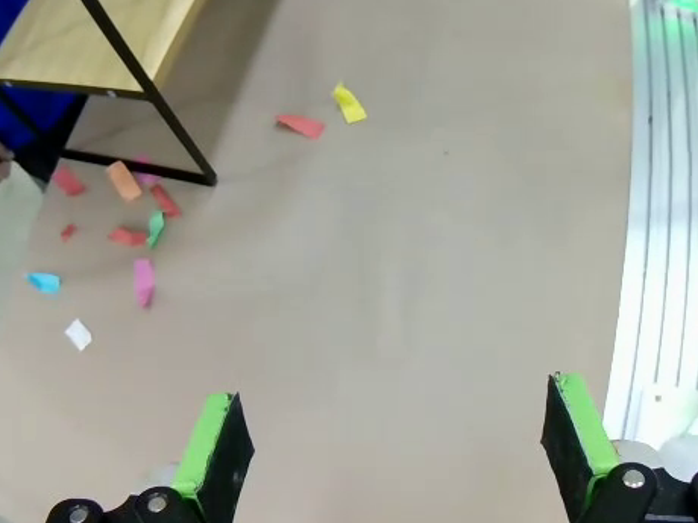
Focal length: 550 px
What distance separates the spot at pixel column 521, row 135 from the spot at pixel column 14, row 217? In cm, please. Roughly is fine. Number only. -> 161
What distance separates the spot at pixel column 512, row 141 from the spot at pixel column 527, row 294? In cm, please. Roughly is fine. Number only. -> 15
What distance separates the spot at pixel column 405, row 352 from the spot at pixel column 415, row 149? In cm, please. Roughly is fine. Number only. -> 19
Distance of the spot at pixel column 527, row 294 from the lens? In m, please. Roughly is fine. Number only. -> 0.47
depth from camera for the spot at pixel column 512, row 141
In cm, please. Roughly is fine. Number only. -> 51
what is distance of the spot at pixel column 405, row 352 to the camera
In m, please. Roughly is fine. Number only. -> 0.46
